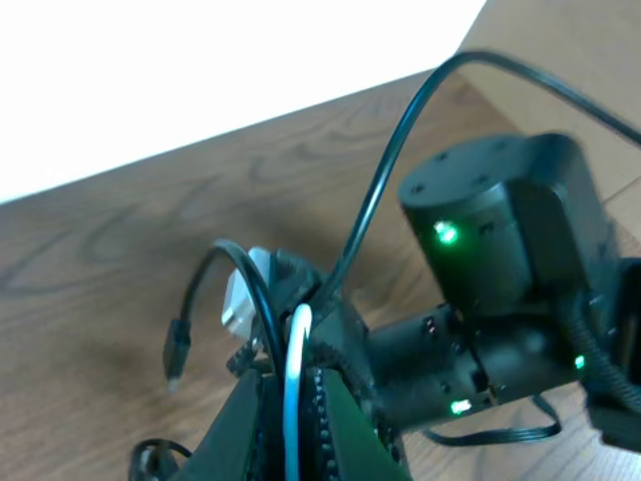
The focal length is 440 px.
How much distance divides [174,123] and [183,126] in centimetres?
1.6

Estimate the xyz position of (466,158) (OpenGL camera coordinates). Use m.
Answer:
(0.062, 0.035, -0.191)

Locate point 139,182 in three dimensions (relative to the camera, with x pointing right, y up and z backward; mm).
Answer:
(-237, 76, -552)

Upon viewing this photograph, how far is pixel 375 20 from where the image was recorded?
66.3 cm

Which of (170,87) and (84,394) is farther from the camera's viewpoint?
(170,87)

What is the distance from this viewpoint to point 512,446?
51.9 cm

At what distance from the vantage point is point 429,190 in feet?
0.603

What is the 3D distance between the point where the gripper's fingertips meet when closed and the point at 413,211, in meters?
0.108

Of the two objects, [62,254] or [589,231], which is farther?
[62,254]

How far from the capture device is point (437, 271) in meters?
0.193

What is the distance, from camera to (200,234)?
540 mm

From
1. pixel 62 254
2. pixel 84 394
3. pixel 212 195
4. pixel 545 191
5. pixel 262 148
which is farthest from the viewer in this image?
pixel 262 148

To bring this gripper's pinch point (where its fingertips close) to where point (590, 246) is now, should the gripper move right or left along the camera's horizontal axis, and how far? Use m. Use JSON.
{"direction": "right", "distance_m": 0.109}

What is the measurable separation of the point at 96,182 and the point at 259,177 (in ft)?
0.707

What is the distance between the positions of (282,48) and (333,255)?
0.287 meters

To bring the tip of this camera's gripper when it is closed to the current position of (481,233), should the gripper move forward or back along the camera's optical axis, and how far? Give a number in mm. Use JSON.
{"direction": "forward", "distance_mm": 76}

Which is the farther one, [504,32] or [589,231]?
[504,32]

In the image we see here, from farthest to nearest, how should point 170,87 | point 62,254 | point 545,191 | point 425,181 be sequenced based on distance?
point 170,87 > point 62,254 > point 425,181 > point 545,191

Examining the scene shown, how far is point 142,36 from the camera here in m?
0.432

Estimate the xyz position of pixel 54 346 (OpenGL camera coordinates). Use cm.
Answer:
(-27.0, -10.8, -42.0)

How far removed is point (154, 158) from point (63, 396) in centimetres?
31.9

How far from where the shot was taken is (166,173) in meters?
0.573

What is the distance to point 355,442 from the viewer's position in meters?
0.063

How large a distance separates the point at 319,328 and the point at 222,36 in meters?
0.427

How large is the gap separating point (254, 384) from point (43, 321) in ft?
1.461

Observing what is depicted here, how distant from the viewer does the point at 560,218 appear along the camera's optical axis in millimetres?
157

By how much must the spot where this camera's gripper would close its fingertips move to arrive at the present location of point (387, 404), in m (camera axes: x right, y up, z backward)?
(0.040, -0.047, -0.121)
